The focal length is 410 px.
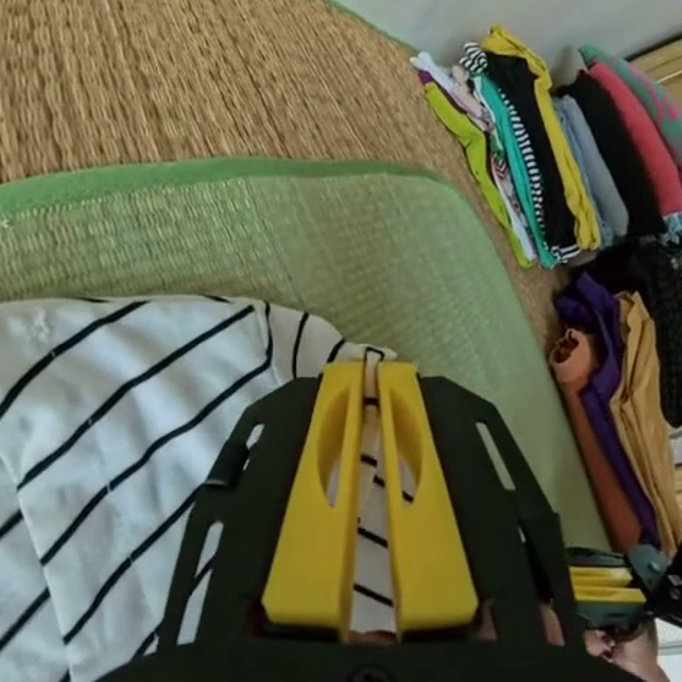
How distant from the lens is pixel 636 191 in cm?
82.4

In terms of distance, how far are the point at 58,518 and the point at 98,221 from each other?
13.4cm

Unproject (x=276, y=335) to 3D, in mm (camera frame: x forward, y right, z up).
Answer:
(215, -34, 3)

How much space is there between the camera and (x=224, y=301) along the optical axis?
19.5 centimetres

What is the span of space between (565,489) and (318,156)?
51.8 centimetres

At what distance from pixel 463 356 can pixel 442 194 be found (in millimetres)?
228

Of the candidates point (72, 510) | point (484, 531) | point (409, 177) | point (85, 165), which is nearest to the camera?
point (484, 531)

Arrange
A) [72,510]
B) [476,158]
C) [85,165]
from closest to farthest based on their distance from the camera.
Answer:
[72,510]
[85,165]
[476,158]

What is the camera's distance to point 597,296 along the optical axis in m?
0.702

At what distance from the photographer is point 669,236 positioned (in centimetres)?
86.4

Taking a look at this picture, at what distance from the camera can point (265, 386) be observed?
201 mm

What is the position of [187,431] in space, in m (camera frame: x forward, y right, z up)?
(0.167, -0.067, -0.038)

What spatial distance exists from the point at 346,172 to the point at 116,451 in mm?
289

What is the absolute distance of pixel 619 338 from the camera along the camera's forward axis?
61.1 cm

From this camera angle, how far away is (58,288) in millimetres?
154

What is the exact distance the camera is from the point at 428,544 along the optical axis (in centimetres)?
6.8

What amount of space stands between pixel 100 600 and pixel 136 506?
41 mm

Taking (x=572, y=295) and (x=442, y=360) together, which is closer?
(x=442, y=360)

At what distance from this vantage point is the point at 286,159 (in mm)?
290

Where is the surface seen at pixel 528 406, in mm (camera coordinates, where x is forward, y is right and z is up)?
(470, 234, -79)

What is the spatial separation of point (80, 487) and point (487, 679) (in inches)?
5.79

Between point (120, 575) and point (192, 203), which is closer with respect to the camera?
point (120, 575)

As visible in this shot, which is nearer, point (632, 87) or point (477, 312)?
point (477, 312)
